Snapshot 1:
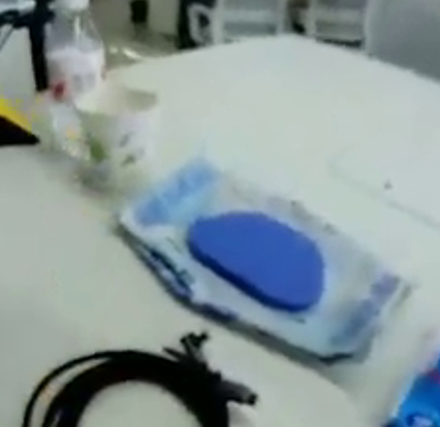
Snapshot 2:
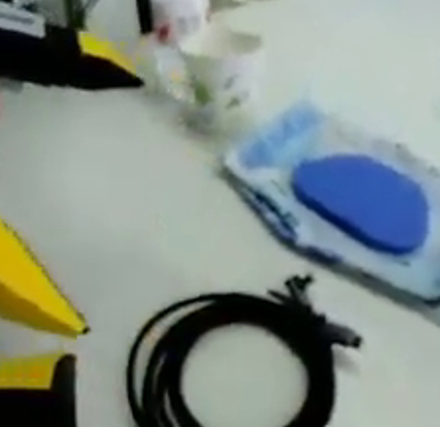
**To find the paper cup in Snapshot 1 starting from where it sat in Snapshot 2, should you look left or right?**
Left

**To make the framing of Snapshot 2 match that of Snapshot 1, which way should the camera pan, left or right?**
Right

